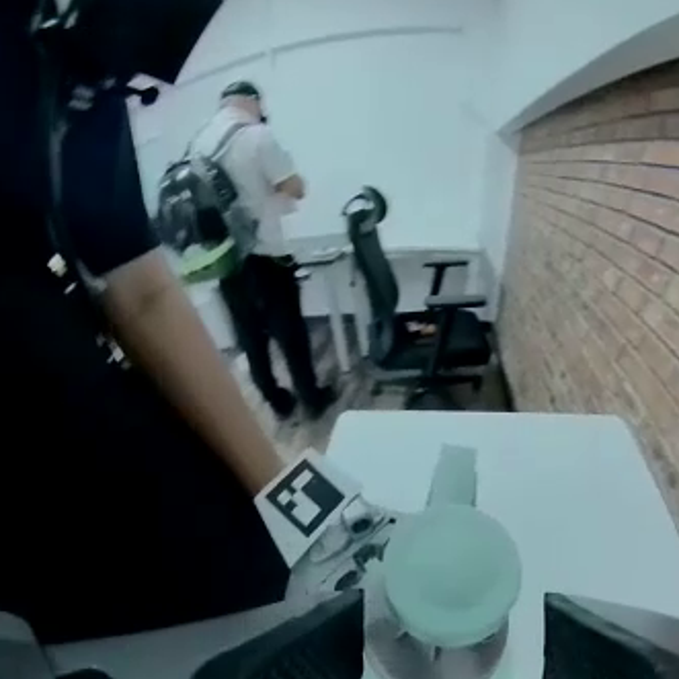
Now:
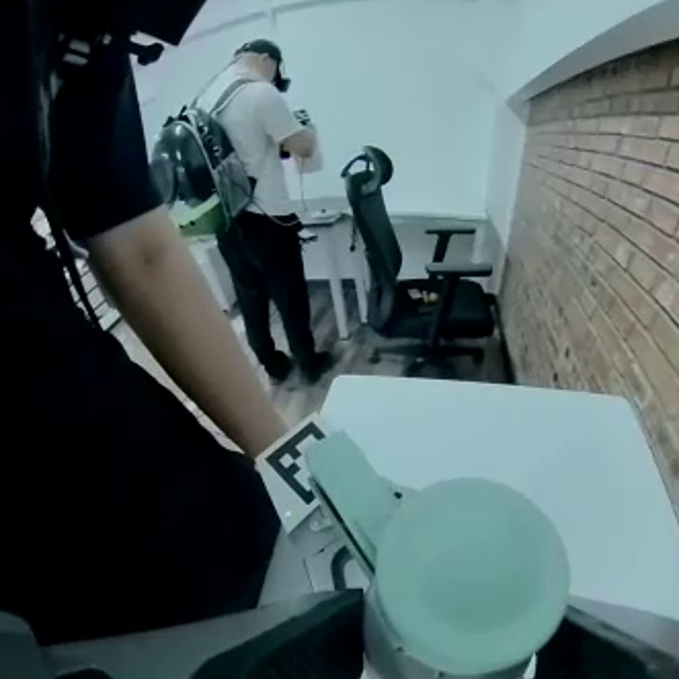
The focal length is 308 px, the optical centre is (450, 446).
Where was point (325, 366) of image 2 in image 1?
[328, 400]
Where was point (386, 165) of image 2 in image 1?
[381, 203]
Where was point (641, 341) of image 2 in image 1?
[631, 361]
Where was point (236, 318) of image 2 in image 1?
[240, 357]
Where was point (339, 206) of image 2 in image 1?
[339, 244]
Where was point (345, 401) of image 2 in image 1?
[351, 432]
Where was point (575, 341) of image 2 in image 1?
[569, 364]
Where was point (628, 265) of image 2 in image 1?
[616, 288]
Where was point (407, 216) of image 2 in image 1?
[403, 250]
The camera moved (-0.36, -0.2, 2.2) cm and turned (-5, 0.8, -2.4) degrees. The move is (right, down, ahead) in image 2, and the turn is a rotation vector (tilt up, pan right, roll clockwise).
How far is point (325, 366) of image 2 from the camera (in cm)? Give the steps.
In image 1: (328, 400)
Lens distortion: too large to triangulate
Depth ~ 173.2 cm
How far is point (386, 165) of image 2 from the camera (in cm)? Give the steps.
In image 1: (381, 203)
Lens distortion: too large to triangulate
Depth ~ 92.8 cm
